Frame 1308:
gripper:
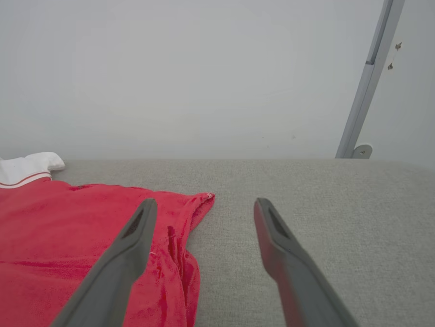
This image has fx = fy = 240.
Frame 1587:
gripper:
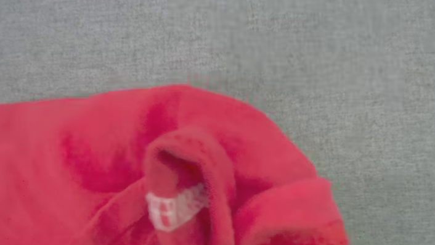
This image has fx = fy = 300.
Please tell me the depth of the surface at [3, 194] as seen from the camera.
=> The estimated depth of the surface at [3, 194] from the camera is 14.7cm.
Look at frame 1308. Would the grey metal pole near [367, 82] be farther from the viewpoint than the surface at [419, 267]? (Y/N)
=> Y
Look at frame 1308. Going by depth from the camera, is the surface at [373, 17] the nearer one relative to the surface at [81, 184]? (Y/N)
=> N
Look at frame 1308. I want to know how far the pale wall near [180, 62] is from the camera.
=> The z-distance from the camera to the pale wall near [180, 62] is 45.1cm.
